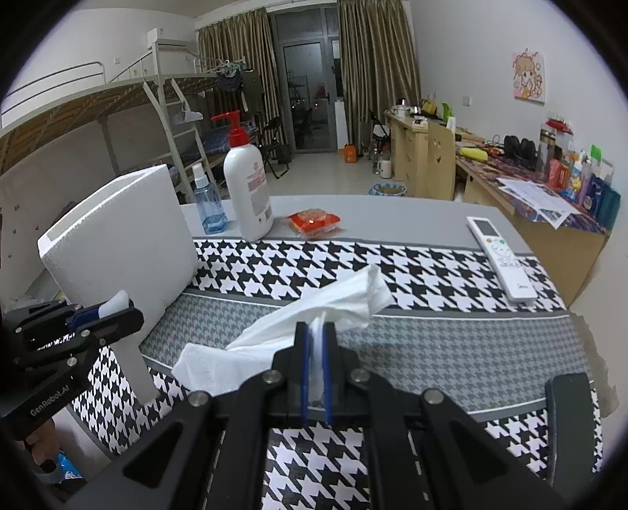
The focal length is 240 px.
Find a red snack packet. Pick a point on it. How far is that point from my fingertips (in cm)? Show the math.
Where the fingertips would meet: at (316, 333), depth ≈ 12.9 cm
Red snack packet: at (310, 222), depth ≈ 34.8 cm
Ahead = object depth − fingertip depth = 34.8 − 12.9 = 21.9 cm
Right of the fingertips ≈ -0.7 cm
Down from the fingertips ≈ -10.2 cm
Total distance = √(ahead² + right² + down²) = √(21.9² + (-0.7)² + (-10.2)²) = 24.2 cm
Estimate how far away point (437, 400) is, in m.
0.062
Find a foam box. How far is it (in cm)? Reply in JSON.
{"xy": [127, 238], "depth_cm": 19.5}
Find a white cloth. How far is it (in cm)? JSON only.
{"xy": [347, 301], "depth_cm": 11.8}
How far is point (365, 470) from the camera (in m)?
0.126
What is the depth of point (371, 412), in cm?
6.1
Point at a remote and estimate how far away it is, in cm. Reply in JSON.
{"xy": [511, 273], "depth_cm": 23.2}
